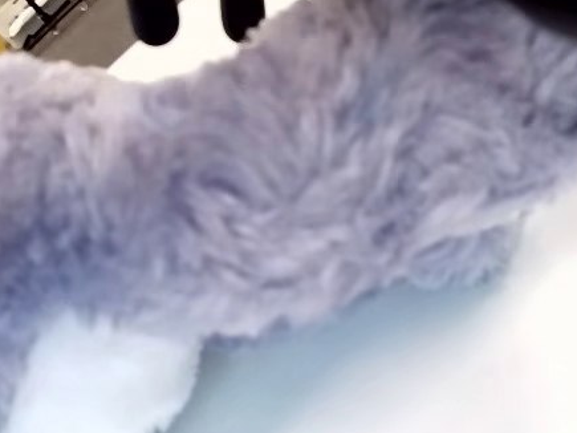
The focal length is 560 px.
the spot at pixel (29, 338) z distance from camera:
4 in
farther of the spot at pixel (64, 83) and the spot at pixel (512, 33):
the spot at pixel (64, 83)
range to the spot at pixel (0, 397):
4 in
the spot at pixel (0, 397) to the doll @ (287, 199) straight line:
3 in
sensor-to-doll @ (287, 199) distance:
4 in
